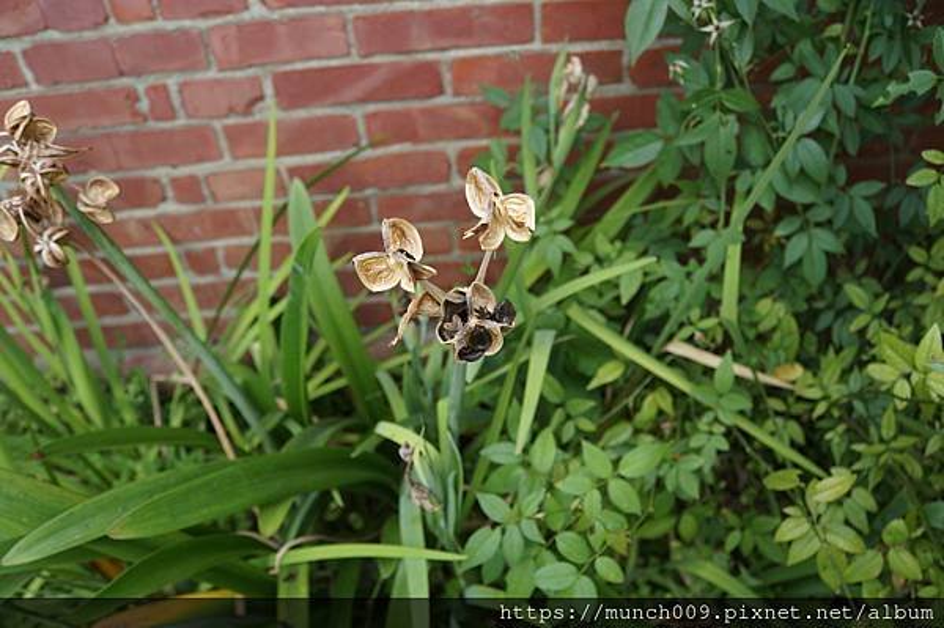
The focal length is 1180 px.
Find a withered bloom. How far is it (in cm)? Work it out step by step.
Location: (497, 211)
Opposite edges: (466, 177), (524, 241)
Apparent size = √((524 − 466)² + (241 − 177)²) = 86 px
Real size ≈ 5.8 cm
Depth = focal length × real size ÷ apparent size = 1180 × 5.8 ÷ 86 = 79.6 cm
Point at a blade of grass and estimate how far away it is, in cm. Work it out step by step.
Location: (169, 318)
Opposite edges: (59, 192), (269, 447)
Apparent size = √((269 − 59)² + (447 − 192)²) = 330 px
Real size ≈ 29.6 cm
Depth = focal length × real size ÷ apparent size = 1180 × 29.6 ÷ 330 = 105.8 cm
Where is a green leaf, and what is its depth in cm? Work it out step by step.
Location: (250, 487)
Opposite edges: (112, 528), (386, 461)
Apparent size = √((386 − 112)² + (528 − 461)²) = 282 px
Real size ≈ 24.3 cm
Depth = focal length × real size ÷ apparent size = 1180 × 24.3 ÷ 282 = 101.7 cm
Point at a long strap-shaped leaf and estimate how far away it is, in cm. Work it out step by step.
Location: (683, 383)
Opposite edges: (567, 310), (825, 474)
Apparent size = √((825 − 567)² + (474 − 310)²) = 306 px
Real size ≈ 29.6 cm
Depth = focal length × real size ÷ apparent size = 1180 × 29.6 ÷ 306 = 114.1 cm
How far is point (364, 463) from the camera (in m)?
1.152
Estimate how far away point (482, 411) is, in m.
1.230
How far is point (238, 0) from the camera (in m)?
1.240
